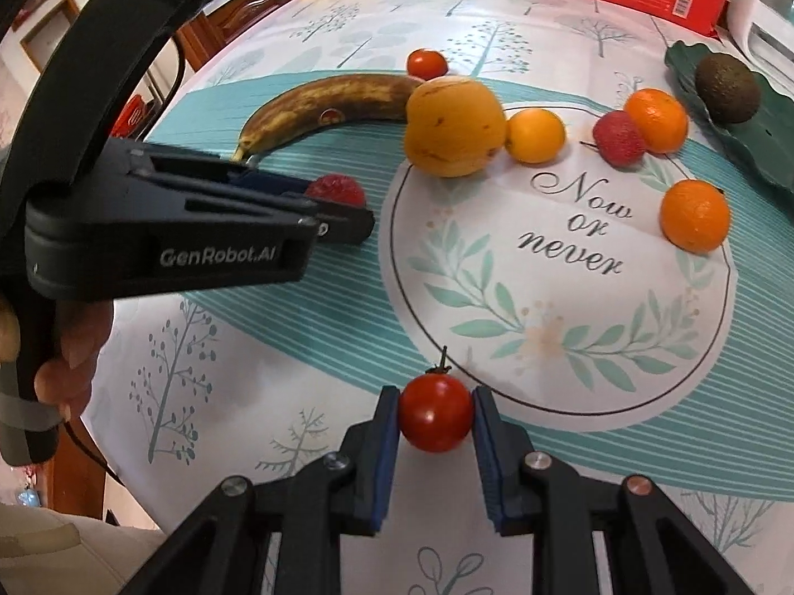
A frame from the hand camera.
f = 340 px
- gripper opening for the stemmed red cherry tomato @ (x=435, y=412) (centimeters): 3
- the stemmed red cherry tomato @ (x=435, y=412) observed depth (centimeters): 11
